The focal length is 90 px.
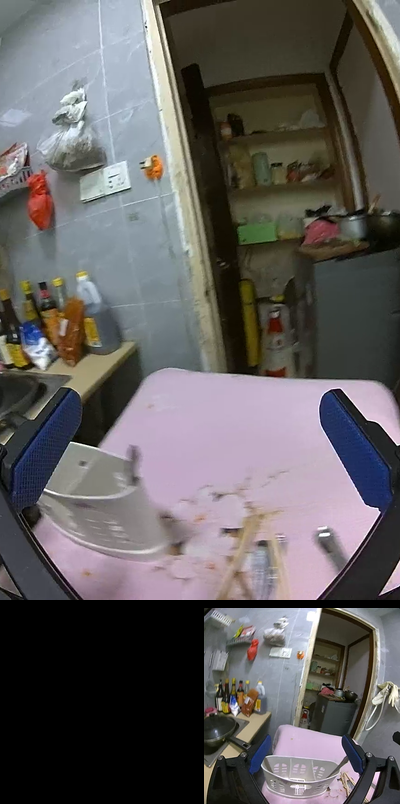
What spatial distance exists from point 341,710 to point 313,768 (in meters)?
1.10

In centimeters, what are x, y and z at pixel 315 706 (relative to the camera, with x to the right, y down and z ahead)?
(23.5, 0.6, 160.6)

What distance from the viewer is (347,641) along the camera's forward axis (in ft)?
5.17

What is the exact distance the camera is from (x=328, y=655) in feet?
6.07

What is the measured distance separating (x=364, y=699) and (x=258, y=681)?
1069mm

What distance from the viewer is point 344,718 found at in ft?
4.01

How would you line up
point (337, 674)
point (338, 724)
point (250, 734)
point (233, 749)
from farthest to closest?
point (337, 674) > point (338, 724) > point (250, 734) > point (233, 749)

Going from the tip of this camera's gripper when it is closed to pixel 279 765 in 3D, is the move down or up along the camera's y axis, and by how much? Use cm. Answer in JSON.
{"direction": "down", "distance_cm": 11.7}

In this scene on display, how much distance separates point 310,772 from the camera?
0.22 meters

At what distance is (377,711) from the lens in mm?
737

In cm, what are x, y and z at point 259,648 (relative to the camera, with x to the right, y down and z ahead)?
(-36.2, -49.1, 60.8)

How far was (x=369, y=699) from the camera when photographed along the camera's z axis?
2.545 feet

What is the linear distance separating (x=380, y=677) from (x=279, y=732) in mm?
1091

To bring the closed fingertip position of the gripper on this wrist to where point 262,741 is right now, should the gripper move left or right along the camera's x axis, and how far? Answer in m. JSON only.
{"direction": "left", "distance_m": 0.050}

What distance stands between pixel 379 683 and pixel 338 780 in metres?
0.98

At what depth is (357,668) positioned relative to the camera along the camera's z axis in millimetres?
1256

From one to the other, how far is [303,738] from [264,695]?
42.9 cm

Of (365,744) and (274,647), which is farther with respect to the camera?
(365,744)

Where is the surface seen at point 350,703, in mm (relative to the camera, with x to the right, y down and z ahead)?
(689, -36, 1176)

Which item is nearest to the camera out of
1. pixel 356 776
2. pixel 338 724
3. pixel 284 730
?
pixel 356 776

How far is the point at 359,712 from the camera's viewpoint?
904mm

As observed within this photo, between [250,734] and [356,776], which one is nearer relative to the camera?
[356,776]

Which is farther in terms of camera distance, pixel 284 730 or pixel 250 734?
pixel 284 730

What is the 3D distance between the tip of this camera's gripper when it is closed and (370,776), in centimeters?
10.2

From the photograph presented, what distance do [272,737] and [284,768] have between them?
0.68m

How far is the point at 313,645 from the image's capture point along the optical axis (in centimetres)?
64.3

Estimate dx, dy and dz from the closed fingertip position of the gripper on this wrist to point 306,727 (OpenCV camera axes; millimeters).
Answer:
(93, 388, 1700)
